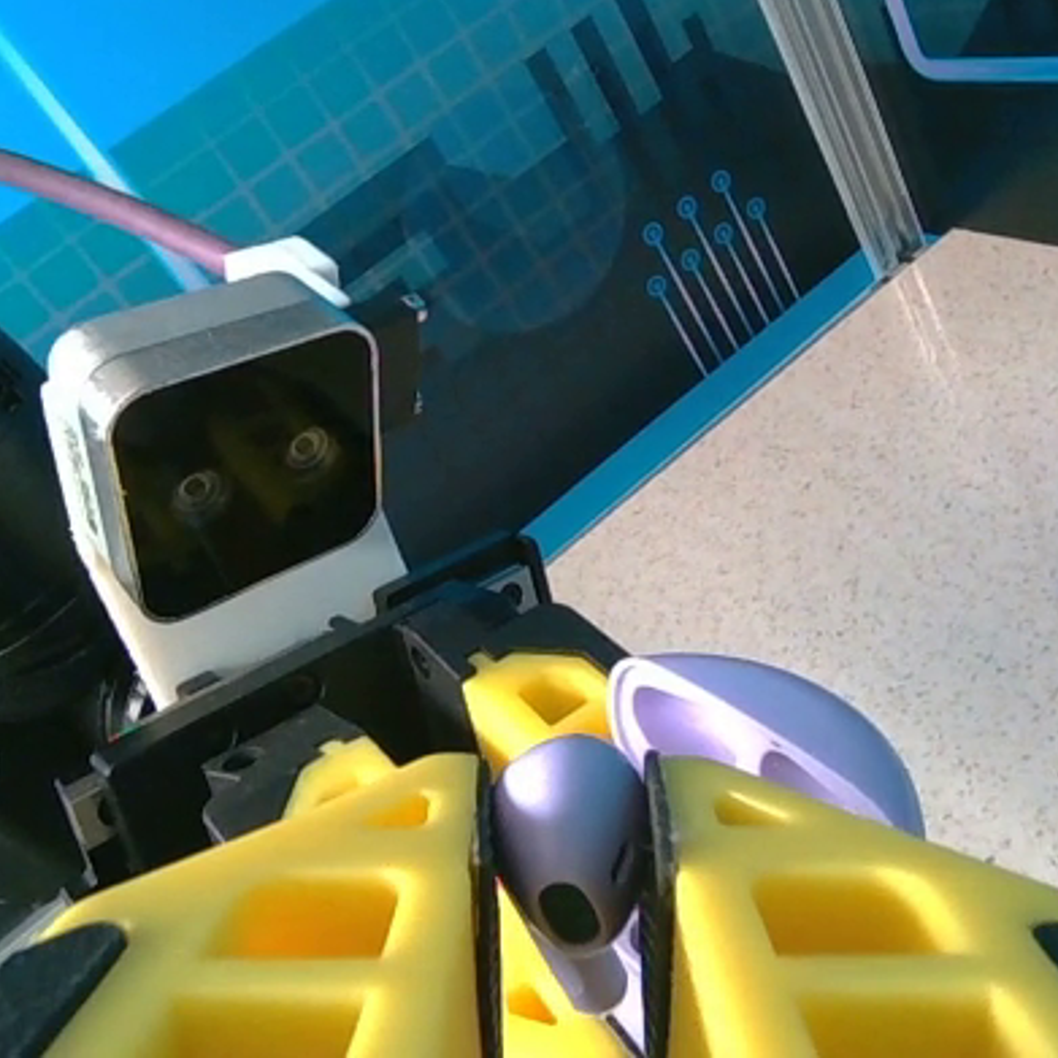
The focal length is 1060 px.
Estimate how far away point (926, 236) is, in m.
0.93
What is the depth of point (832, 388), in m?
0.80
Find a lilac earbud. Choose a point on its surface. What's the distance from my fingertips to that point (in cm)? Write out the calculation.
Where the fingertips would meet: pixel (571, 813), depth ≈ 9.3 cm
Lilac earbud: pixel (566, 802), depth ≈ 8.0 cm
Ahead = object depth - fingertip depth = 8.0 - 9.3 = -1.3 cm
Right of the fingertips ≈ -0.1 cm
Down from the fingertips ≈ -0.6 cm
Straight-line distance = √(ahead² + right² + down²) = √((-1.3)² + (-0.1)² + (-0.6)²) = 1.4 cm
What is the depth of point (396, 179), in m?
0.75
